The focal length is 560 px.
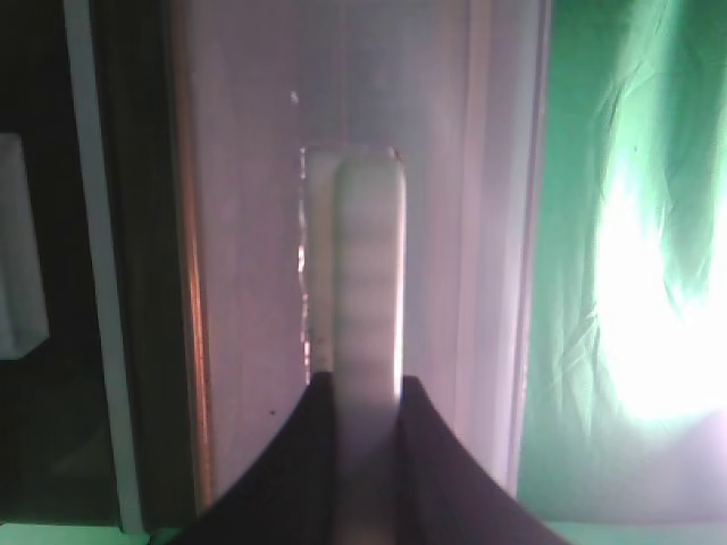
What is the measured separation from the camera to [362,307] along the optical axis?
97mm

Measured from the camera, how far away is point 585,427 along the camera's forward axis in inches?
22.32

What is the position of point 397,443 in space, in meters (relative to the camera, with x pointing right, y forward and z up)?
(0.006, 0.101, -0.035)

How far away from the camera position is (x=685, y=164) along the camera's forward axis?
51.0 cm

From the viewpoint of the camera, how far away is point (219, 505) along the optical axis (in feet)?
0.232

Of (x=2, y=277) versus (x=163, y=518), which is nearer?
(x=2, y=277)

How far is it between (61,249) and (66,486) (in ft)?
0.446

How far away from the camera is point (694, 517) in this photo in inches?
23.36

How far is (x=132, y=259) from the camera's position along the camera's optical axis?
28.4 cm

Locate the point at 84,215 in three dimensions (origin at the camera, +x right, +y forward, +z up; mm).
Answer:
(-141, 282, 19)

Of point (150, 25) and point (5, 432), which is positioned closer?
point (150, 25)

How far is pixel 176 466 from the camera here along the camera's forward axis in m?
0.311

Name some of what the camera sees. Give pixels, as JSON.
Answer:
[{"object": "translucent reddish top drawer", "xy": [244, 284]}]

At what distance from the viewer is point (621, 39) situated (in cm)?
47.4

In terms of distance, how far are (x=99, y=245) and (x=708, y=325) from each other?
54.1 centimetres

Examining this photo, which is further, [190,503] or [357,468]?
[190,503]

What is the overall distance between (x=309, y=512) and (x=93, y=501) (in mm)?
307

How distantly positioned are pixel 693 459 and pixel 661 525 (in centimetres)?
8.1
